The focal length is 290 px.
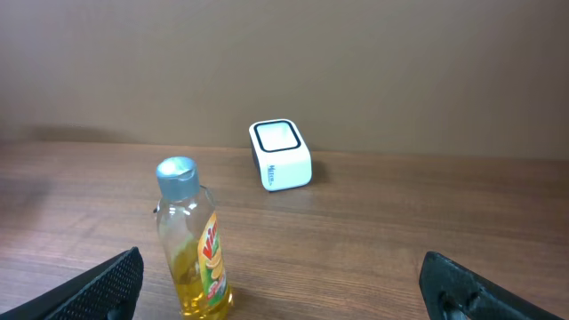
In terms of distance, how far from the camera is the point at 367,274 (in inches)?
12.81

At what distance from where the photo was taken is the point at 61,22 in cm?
62.5

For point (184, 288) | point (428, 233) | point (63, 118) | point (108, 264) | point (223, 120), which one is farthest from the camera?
point (63, 118)

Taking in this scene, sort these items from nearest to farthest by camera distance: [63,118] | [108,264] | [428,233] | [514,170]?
[108,264], [428,233], [514,170], [63,118]

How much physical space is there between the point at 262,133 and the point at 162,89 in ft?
0.941

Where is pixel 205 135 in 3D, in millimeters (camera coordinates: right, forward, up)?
(-178, 679, 56)

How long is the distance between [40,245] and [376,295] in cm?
44.4

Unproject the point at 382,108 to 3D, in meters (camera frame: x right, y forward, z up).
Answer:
(0.198, 0.564, 0.100)

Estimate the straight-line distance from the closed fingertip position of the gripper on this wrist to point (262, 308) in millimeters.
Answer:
230

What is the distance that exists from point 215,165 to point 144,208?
0.168 meters

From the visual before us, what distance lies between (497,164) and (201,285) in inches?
22.33

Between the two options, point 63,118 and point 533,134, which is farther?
point 63,118

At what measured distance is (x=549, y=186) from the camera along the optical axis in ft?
1.520

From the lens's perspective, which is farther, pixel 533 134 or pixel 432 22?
pixel 533 134

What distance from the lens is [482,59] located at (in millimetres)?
490

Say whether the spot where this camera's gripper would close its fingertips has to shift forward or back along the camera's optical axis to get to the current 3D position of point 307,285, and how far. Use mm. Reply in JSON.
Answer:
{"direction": "forward", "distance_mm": 219}

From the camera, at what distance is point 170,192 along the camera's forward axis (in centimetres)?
21.9

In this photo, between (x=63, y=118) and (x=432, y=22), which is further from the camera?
(x=63, y=118)

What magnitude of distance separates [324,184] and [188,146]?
0.362 m

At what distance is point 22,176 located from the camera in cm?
59.6

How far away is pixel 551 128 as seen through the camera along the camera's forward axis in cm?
51.6

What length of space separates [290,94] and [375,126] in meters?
0.185

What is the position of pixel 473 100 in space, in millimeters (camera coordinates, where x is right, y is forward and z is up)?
(351, 523, 108)

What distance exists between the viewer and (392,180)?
50.7 centimetres

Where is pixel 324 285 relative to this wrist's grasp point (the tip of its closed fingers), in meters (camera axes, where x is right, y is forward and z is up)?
(0.046, 0.218, -0.103)

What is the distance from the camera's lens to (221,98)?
0.626m

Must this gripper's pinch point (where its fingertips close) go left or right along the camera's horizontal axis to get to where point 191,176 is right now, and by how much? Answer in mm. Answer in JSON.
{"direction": "left", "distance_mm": 68}
